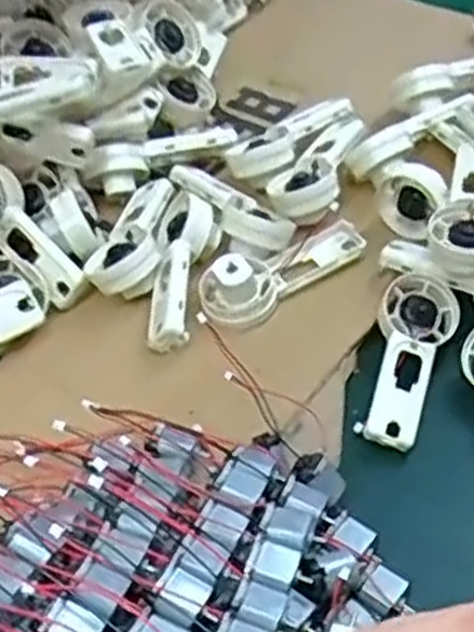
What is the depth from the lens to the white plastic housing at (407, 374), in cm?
42.0
